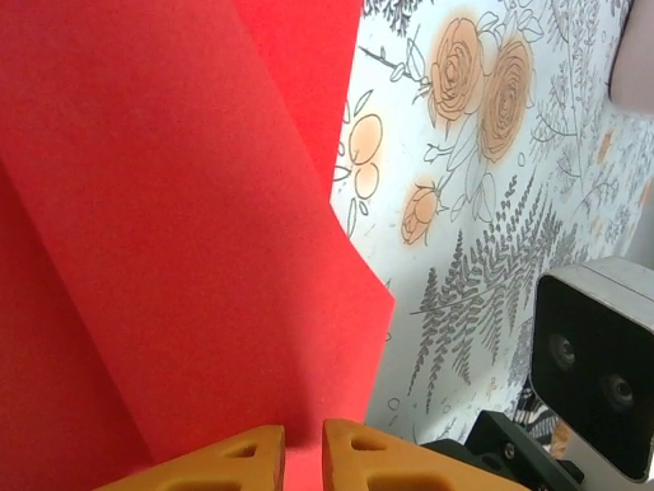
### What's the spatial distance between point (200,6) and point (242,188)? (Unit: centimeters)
approx. 2.5 cm

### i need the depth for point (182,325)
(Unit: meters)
approx. 0.073 m

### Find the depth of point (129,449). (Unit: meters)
approx. 0.074 m

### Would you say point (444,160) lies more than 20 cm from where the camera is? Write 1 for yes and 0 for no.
0

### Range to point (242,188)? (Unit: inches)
approx. 2.9 in

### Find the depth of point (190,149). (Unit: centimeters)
approx. 6.7 cm

